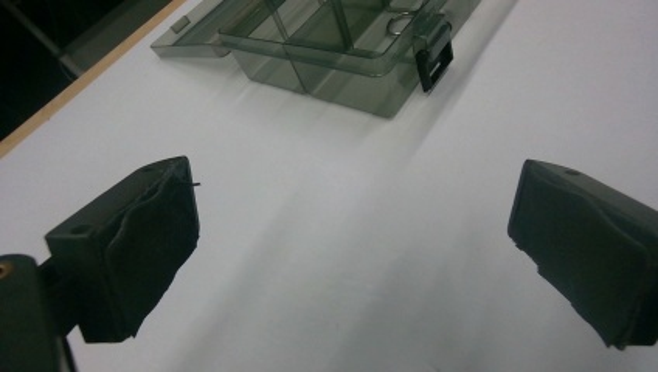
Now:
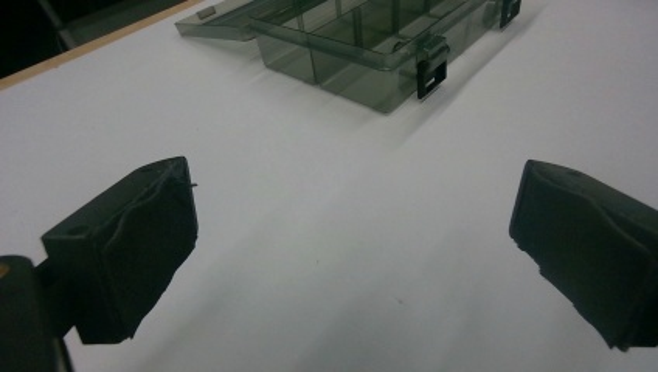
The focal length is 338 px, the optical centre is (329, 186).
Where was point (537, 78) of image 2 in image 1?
[567, 33]
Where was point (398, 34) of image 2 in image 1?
[389, 8]
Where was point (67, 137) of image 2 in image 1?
[68, 201]
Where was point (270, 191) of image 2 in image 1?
[275, 240]
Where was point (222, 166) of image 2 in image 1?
[221, 215]
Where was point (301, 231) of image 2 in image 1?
[314, 289]
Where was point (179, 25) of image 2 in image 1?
[154, 48]
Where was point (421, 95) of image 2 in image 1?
[426, 88]
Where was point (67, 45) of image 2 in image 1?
[73, 72]
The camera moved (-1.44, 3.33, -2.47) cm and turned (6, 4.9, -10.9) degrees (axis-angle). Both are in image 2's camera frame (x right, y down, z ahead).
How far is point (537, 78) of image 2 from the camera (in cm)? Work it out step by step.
Same point in image 1: (567, 33)
Lens distortion: small
With the camera's turn undone = (567, 33) rotated by (-6, -4.9, 10.9) degrees = (538, 121)
Parallax in y = 121 - 78 = 43 px
Pixels from centre = 121 - 186 = -65 px
Depth = (focal length · move down - pixels from centre · move ahead) / parallax = (338 · 3.33 - (-65) · (-2.47)) / 43 = (1125.54 - 160.55) / 43 = 964.99 / 43 = 22.4 cm
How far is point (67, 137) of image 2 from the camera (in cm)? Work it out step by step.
Same point in image 1: (68, 201)
Lens distortion: small
With the camera's turn undone = (68, 201) rotated by (-6, -4.9, 10.9) degrees = (16, 182)
Parallax in x = 16 - 67 = -51 px
Pixels from centre = 16 - 329 = -313 px
Depth = (focal length · move right - pixels from centre · move ahead) / parallax = (338 · (-1.44) - (-313) · (-2.47)) / (-51) = (-486.72 - 773.11) / (-51) = -1259.83 / (-51) = 24.7 cm
